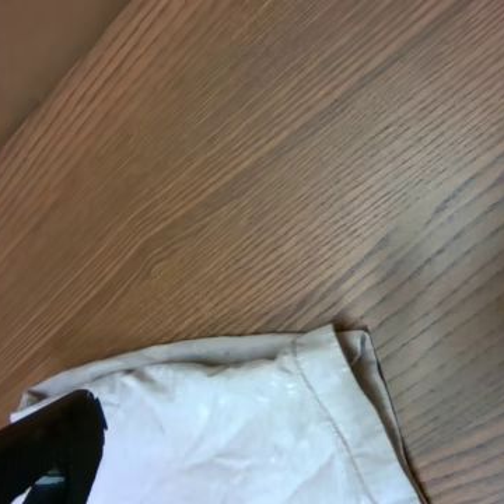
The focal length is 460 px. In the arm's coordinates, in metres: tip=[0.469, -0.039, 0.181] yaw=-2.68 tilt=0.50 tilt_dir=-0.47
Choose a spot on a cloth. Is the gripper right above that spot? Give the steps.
Cloth: at (252, 420)
Where the gripper would land: (414, 299)
Offset right in the picture ≈ -0.106 m
Offset up in the picture ≈ -0.087 m
Picture right, in the arm's axes = (cos(yaw), sin(yaw)) = (cos(-2.68), sin(-2.68)) = (-0.895, -0.445)
Picture up, in the arm's axes = (-sin(yaw), cos(yaw)) = (0.445, -0.895)
Move = offset right × picture right + offset up × picture up = -0.106 × (-0.895, -0.445) + (-0.087) × (0.445, -0.895) = (0.056, 0.125) m
Target = tip + move = (0.469, -0.039) + (0.056, 0.125) = (0.525, 0.086) m
Length of the move = √(0.056² + 0.125²) = 0.137 m
Lined up (within 0.02 m)? 0.137 ≥ 0.02, so no
